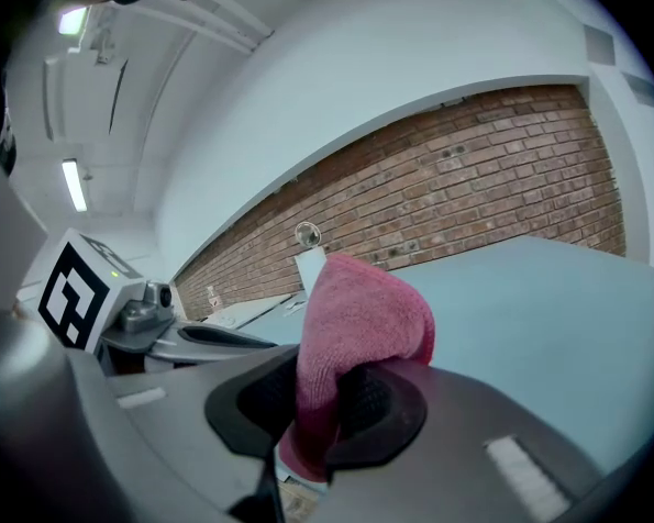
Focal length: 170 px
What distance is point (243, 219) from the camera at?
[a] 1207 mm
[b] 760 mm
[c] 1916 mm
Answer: a
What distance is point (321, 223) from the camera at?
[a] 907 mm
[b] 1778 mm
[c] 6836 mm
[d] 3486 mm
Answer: a
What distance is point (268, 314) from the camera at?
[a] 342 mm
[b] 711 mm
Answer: b
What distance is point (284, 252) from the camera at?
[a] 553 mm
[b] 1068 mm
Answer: b
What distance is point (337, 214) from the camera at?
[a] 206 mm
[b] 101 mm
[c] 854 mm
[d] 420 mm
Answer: c
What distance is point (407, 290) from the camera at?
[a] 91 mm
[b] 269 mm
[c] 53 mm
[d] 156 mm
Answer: a
